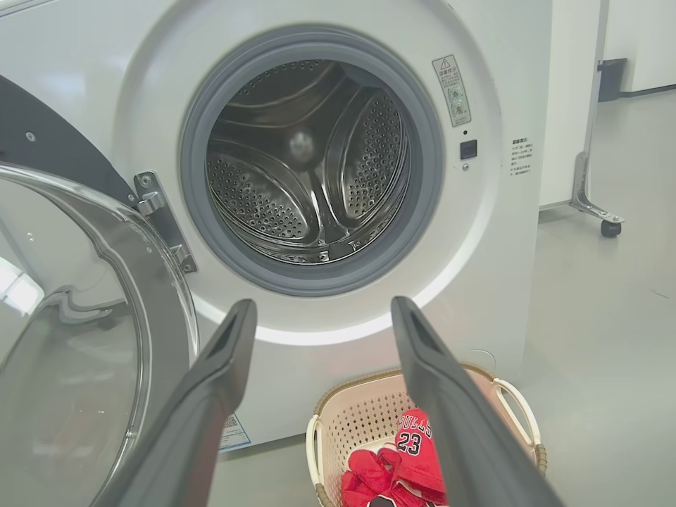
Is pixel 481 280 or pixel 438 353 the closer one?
pixel 438 353

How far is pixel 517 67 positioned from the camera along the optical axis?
37.7 cm

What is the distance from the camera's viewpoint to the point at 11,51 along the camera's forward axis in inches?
11.39

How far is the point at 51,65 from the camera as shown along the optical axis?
30.3cm

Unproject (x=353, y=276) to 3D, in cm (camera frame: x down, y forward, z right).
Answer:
(3.3, 49.0, 2.2)

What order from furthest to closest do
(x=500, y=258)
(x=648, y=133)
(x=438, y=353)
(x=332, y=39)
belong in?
(x=648, y=133) > (x=500, y=258) > (x=332, y=39) > (x=438, y=353)

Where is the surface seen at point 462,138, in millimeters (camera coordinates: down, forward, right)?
(-139, 422, 151)

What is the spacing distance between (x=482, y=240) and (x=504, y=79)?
19.8cm

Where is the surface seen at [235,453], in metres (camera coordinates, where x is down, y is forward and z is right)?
(0.358, 0.608, -0.182)

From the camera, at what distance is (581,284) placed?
87.1 centimetres

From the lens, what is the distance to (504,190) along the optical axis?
44.3 cm

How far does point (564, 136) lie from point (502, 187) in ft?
2.722

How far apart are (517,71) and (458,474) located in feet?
1.428

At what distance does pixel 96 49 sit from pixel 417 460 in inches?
22.94

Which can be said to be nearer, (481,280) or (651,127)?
(481,280)

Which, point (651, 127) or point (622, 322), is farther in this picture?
point (651, 127)

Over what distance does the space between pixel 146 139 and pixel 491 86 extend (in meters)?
0.389

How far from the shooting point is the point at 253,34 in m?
0.335

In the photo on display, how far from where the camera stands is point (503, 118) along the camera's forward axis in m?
0.401

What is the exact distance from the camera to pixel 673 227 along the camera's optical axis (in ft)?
3.345

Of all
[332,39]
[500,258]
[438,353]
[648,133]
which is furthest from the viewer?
[648,133]

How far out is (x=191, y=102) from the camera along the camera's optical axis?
359mm

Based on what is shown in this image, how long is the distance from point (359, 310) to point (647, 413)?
496 mm
